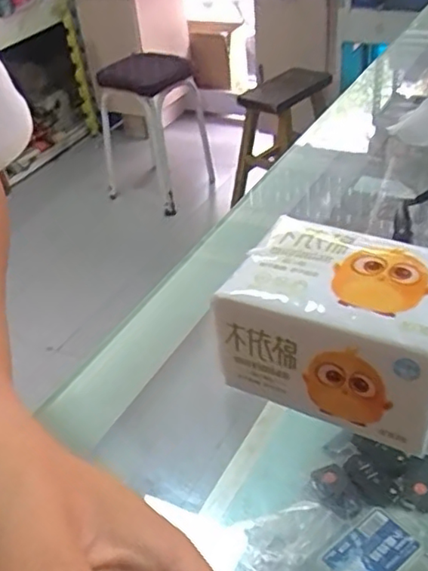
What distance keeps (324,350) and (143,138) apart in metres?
2.291

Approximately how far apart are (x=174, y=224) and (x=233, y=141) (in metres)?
0.387

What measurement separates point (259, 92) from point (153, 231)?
64.1cm

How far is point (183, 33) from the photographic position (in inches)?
99.34

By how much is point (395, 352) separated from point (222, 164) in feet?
7.065

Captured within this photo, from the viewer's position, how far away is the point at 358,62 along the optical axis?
6.960ft

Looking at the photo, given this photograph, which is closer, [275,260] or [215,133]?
[275,260]

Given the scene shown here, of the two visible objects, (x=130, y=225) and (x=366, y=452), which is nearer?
(x=366, y=452)

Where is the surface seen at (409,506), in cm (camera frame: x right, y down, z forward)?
(20.0, 22.6, 58.8)

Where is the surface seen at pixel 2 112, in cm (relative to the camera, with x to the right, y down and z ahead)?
(-8.8, -7.1, 25.9)

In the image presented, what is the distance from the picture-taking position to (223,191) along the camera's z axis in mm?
2330

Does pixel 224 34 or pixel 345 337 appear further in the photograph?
pixel 224 34

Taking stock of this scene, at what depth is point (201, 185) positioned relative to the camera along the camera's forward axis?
7.856 feet

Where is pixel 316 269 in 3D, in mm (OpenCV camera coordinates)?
(52, -7, 304)

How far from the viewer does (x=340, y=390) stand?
29.3cm

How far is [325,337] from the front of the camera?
281 millimetres

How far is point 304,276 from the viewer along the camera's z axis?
300mm

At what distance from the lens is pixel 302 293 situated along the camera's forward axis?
0.962 ft

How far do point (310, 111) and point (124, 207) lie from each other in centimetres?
84.1

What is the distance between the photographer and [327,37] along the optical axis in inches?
81.13

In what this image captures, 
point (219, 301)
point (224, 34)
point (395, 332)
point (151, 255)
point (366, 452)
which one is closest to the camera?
point (395, 332)

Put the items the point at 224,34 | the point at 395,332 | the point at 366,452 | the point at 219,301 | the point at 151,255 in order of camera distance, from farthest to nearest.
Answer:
the point at 224,34, the point at 151,255, the point at 366,452, the point at 219,301, the point at 395,332

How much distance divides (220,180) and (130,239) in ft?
1.412
